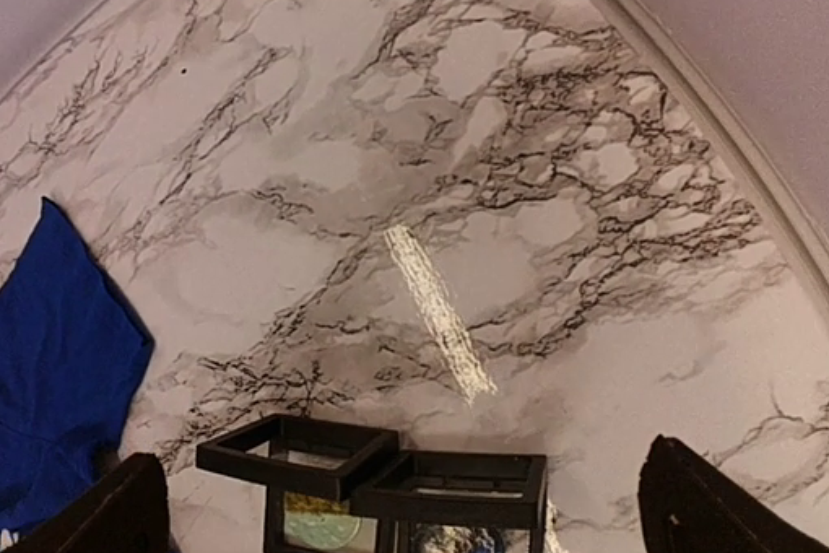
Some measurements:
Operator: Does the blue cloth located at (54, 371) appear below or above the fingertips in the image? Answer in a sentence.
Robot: In the image, the blue cloth located at (54, 371) is above the fingertips.
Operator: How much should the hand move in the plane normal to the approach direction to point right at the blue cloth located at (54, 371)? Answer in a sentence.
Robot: The in-plane displacement from the gripper axis to the blue cloth located at (54, 371) amounts to 24.2 cm left and 16.4 cm down.
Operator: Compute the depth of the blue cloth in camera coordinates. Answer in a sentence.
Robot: The distance between the lens and the blue cloth is 33.5 cm.
